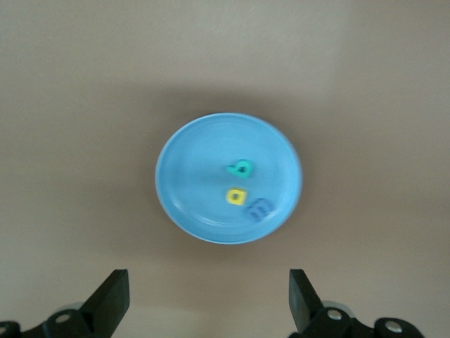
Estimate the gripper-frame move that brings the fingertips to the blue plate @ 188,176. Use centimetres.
left by 4.5cm; up by 3.6cm; forward by 23.2cm
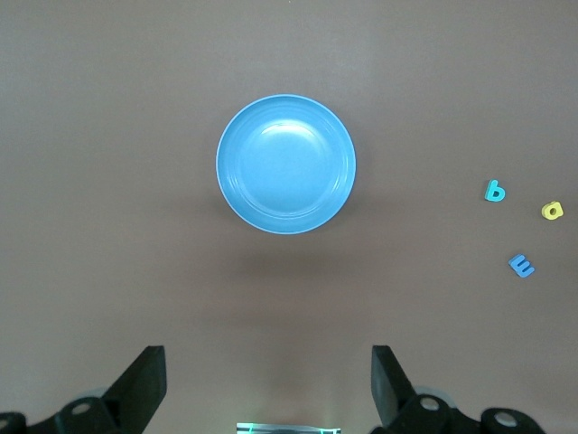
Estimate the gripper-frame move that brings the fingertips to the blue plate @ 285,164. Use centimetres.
right by 0.1cm; up by 11.4cm; forward by 36.0cm
